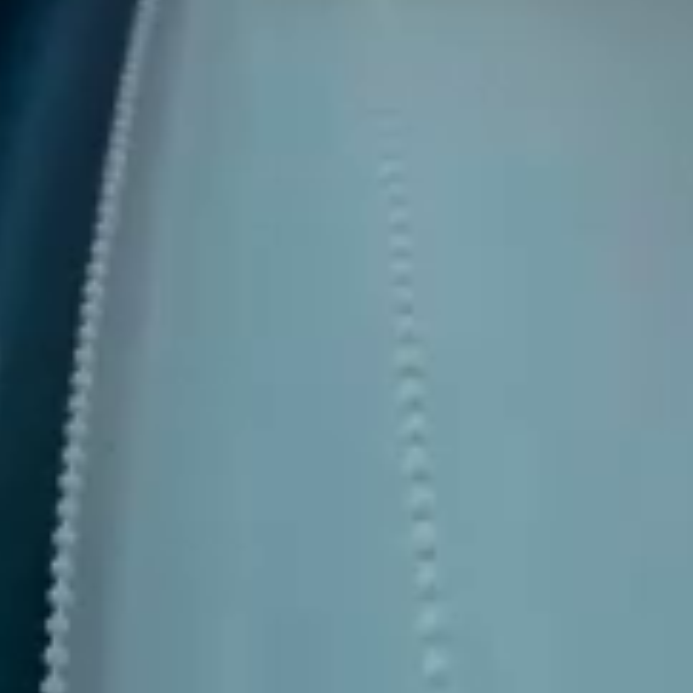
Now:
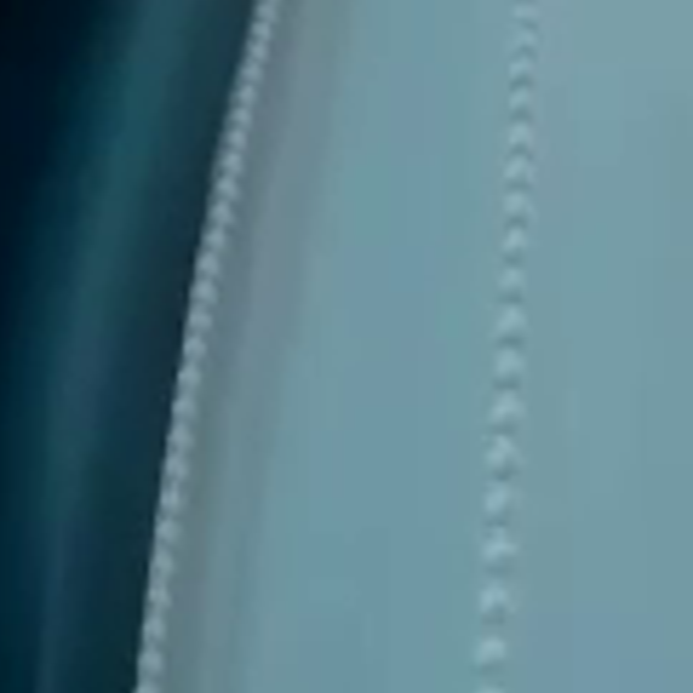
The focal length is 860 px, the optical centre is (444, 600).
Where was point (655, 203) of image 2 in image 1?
out of view
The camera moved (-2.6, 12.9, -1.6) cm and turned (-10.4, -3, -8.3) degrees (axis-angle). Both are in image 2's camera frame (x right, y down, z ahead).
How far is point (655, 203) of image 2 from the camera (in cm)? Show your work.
Same point in image 1: out of view, so can't triangulate
Estimated depth ≈ 17.1 cm
